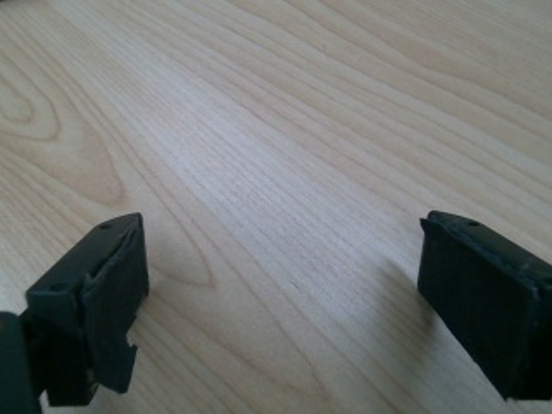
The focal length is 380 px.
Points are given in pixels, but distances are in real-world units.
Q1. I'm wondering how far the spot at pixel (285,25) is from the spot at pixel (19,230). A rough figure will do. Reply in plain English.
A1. My estimate is 131 millimeters.

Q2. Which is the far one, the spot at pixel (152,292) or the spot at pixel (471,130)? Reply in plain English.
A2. That would be the spot at pixel (471,130).

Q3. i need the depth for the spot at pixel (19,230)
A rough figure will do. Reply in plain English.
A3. It's about 109 millimeters away.

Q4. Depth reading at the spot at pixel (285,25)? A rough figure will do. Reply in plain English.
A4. 163 millimeters or so.

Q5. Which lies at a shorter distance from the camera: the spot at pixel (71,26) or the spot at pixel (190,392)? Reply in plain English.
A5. Should be the spot at pixel (190,392).

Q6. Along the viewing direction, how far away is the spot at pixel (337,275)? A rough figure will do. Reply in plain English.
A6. Approximately 110 millimeters.

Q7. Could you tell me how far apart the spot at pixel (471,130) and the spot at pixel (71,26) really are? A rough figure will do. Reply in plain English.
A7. The distance is about 167 millimeters.

